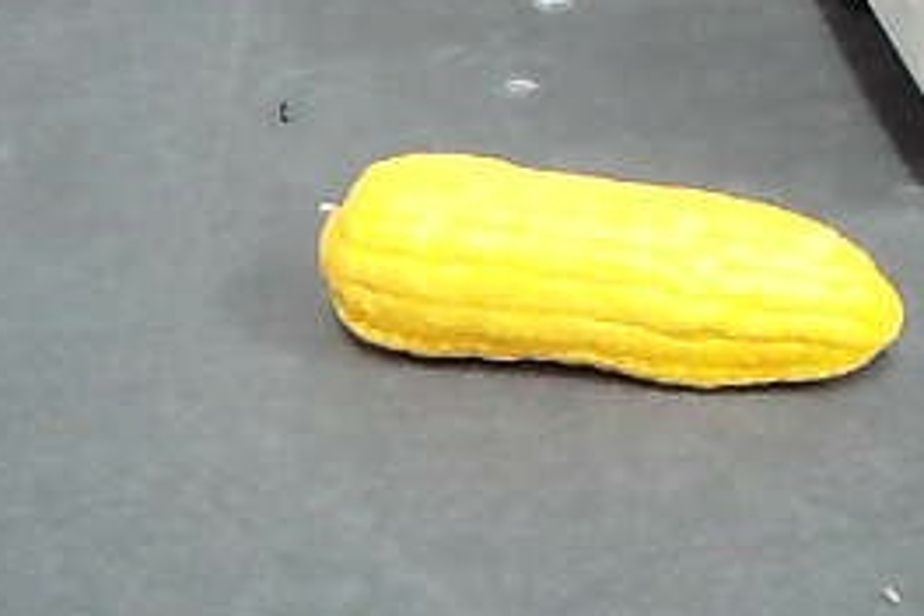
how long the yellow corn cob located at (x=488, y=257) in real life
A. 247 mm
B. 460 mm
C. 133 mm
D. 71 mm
C
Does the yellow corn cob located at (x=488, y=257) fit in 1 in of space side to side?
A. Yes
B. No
B
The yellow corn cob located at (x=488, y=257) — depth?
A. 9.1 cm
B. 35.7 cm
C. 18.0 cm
B
